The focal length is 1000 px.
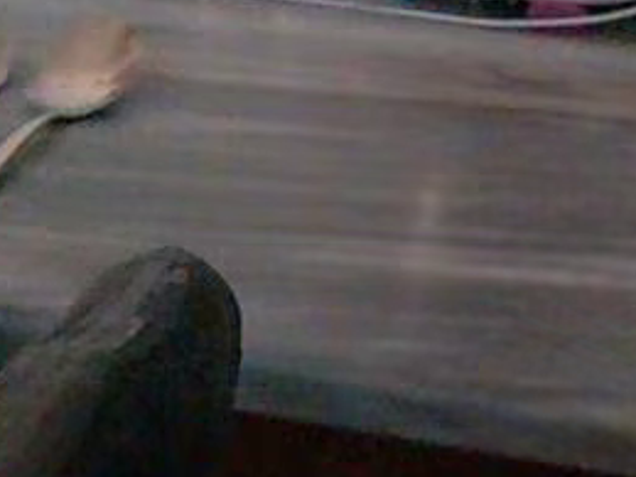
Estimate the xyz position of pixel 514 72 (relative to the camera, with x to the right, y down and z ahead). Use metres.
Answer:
(0.101, -0.086, 0.500)

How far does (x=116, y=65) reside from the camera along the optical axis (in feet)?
1.378

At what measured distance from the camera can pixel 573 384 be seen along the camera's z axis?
263mm

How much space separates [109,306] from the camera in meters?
0.088

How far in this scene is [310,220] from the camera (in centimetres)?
34.0

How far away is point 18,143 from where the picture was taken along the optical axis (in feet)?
1.216

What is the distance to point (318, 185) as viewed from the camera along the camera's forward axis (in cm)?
36.4

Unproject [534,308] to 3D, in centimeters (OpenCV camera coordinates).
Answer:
(6.6, 2.1, 29.5)

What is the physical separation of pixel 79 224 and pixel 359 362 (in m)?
0.111

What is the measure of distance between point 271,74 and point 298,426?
0.231 metres

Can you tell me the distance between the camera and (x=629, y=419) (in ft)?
0.836

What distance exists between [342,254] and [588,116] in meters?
0.186

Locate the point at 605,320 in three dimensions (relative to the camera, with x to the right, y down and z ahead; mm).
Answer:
(88, 25, 292)

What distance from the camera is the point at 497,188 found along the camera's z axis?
371 millimetres

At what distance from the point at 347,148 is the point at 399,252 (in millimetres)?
85

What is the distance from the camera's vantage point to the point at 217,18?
0.549 meters

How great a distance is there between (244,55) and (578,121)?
0.166 meters
